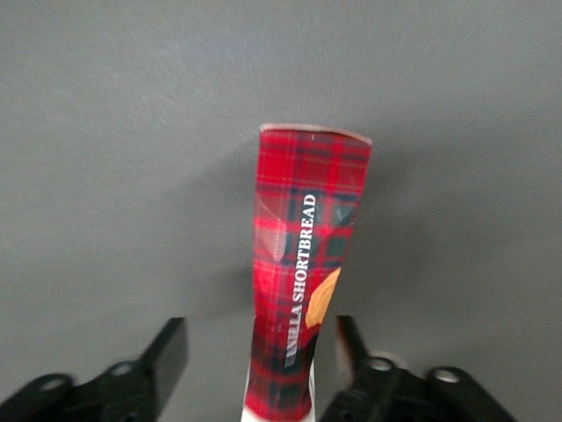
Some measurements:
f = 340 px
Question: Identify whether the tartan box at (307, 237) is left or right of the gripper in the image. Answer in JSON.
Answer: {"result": "right"}

